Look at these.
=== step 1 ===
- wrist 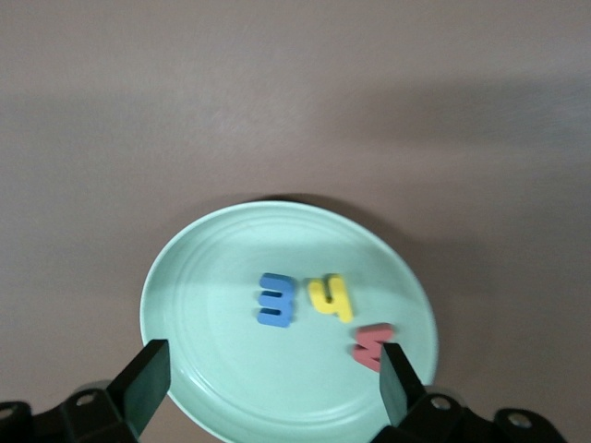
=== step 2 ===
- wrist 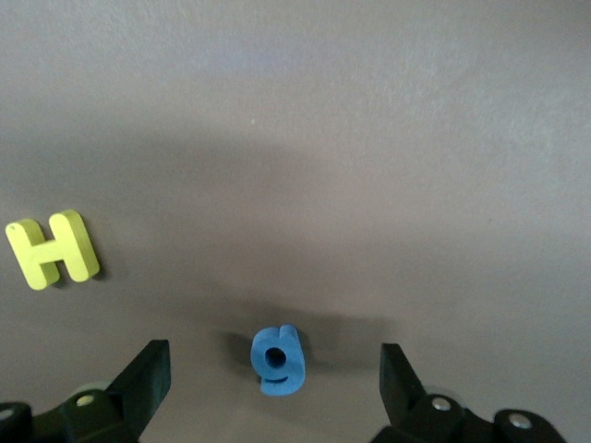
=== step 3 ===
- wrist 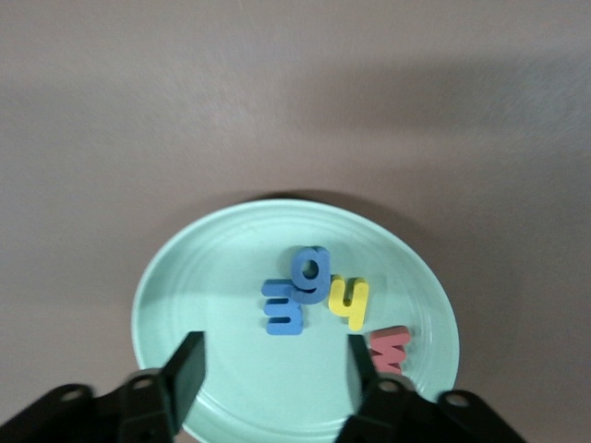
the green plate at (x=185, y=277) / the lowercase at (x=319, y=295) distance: 86 millimeters
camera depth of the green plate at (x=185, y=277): 227 millimeters
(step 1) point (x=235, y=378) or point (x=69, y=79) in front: Point (x=69, y=79)
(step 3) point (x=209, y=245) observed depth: 218 millimeters
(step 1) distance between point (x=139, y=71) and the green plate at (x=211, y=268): 137 millimeters
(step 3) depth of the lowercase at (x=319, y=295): 216 millimeters
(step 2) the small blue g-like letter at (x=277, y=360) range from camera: 169 millimeters
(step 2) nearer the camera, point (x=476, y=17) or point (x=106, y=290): Point (x=476, y=17)
